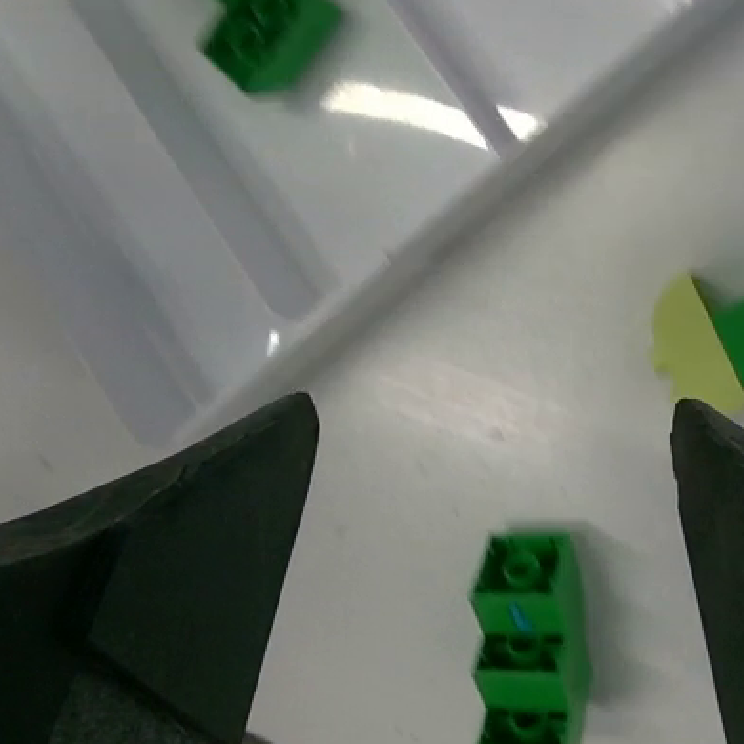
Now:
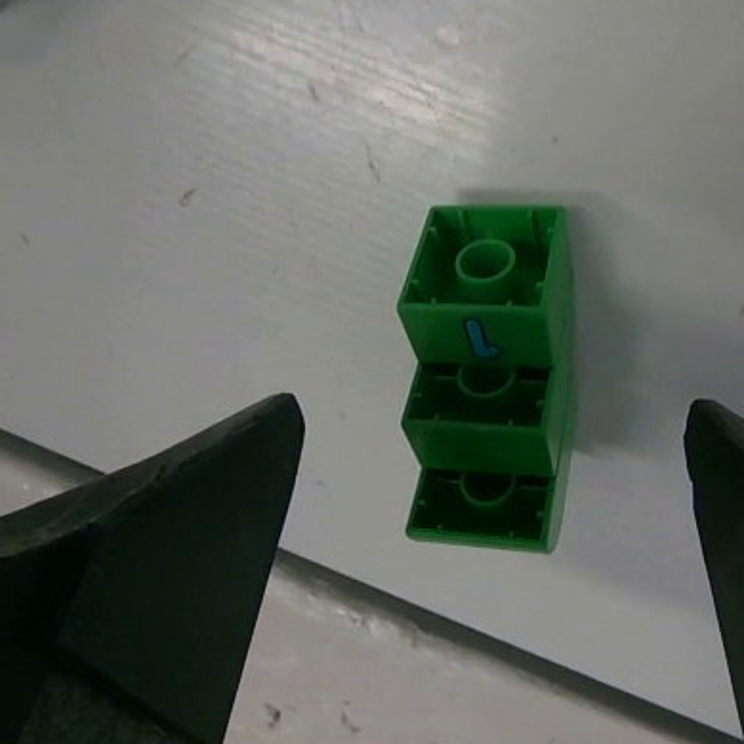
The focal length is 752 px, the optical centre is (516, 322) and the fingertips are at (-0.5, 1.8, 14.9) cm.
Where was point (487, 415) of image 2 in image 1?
[524, 666]
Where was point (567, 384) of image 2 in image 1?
[580, 654]
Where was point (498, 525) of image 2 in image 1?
out of view
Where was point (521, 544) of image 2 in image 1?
out of view
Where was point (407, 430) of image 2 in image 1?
[476, 680]
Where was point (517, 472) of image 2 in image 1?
[546, 709]
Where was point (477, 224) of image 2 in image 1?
[517, 544]
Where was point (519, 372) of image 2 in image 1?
[544, 639]
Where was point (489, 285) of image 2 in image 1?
[523, 582]
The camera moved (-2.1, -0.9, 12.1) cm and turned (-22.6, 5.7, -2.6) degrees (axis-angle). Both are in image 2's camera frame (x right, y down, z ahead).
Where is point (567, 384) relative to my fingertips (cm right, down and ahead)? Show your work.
Same point in image 1: (580, 654)
Lens distortion: small
Corrected for the turn = (580, 654) rotated by (22.6, -5.7, 2.6) degrees = (495, 338)
Parallax in x = 495 − 567 = -72 px
Pixels from centre = 495 − 516 = -21 px
Depth = (focal length × move right − pixels from centre × move ahead) ÷ parallax = (752 × (-2.1) − (-21) × 12.1) ÷ (-72) = (-1579.2 − (-254.1)) ÷ (-72) = -1325.1 ÷ (-72) = 18.4 cm
Right of the camera = (x − centre x) × depth ÷ focal length = (567 − 516) × 18.4 ÷ 752 = 1.2 cm
Down from the camera = (y − centre y) × depth ÷ focal length = (384 − 322) × 18.4 ÷ 752 = 1.5 cm
Offset = (right, down, depth) − fingertips = (1.2, 1.5, 18.4) − (-0.5, 1.8, 14.9) = (1.7, -0.3, 3.5) cm
Between the fingers? no
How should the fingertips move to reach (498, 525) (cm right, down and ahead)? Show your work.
Same point in image 1: out of view, so can't triangulate
Estimated depth ≈ 16.8 cm
Right of the camera = (x − centre x) × depth ÷ focal length = (498 − 516) × 16.8 ÷ 752 = -0.4 cm
Down from the camera = (y − centre y) × depth ÷ focal length = (525 − 322) × 16.8 ÷ 752 = 4.5 cm
Offset = (right, down, depth) − fingertips = (-0.4, 4.5, 16.8) − (-0.5, 1.8, 14.9) = (0.1, 2.7, 1.9) cm
Between the fingers? no
